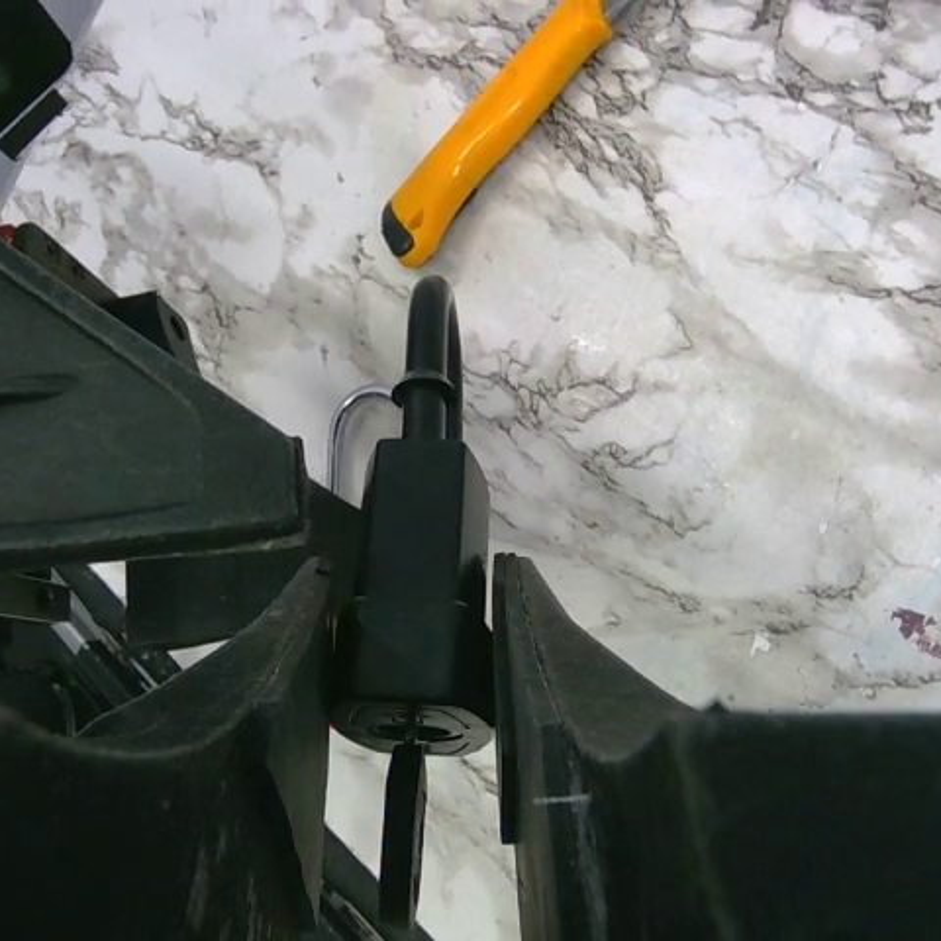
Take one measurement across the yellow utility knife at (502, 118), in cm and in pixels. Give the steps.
True size ≈ 2.3 cm
Opposite edges: (478, 98), (522, 134)
Apparent size = √((522 - 478)² + (134 - 98)²) = 57 px
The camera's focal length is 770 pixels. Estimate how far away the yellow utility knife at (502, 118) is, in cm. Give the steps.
Distance from the camera = focal length · true size / apparent size = 770 · 2.3 / 57 = 31.1 cm
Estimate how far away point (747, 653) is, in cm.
26.6
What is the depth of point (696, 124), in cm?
28.9
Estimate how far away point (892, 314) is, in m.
0.256
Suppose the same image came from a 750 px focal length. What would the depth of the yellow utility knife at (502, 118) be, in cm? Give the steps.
Distance from the camera = focal length · true size / apparent size = 750 · 2.3 / 57 = 30.3 cm
